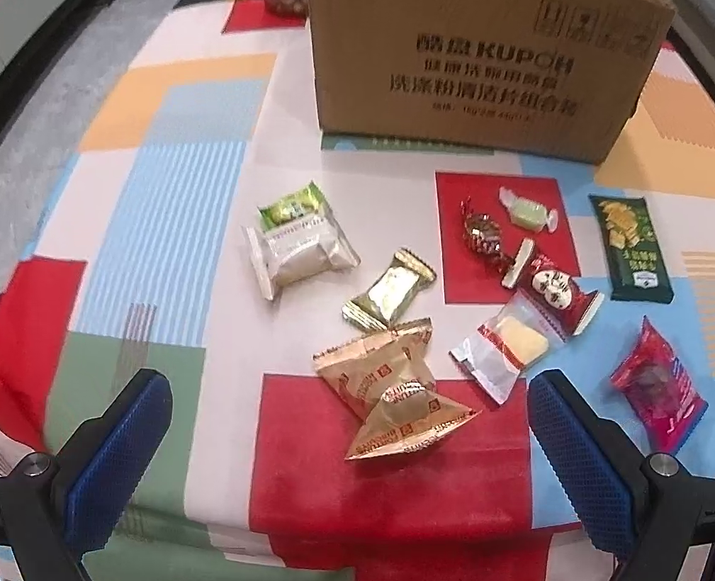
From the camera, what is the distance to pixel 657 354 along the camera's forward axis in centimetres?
21.8

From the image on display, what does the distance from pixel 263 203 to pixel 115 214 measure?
0.122 m

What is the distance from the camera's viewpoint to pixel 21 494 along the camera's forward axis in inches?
2.18

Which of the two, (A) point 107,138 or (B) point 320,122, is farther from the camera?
(A) point 107,138

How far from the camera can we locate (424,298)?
264 mm

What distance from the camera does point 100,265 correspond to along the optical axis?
27.7cm

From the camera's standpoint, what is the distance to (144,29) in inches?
45.23

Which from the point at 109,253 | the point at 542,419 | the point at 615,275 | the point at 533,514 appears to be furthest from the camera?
the point at 109,253

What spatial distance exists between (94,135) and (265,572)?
1.269ft

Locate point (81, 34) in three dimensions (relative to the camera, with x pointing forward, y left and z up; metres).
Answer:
(1.188, 1.047, 0.940)

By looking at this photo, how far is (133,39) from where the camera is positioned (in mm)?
1125

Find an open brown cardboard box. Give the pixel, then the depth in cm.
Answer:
[482,66], 24.2 cm

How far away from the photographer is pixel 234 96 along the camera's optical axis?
1.154ft

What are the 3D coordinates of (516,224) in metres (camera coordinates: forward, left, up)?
(0.285, -0.110, 0.044)

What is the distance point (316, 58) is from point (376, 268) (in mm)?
143

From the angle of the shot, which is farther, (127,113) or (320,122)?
(127,113)

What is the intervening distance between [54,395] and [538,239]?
34.5 cm

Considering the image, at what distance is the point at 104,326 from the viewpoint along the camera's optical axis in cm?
25.7
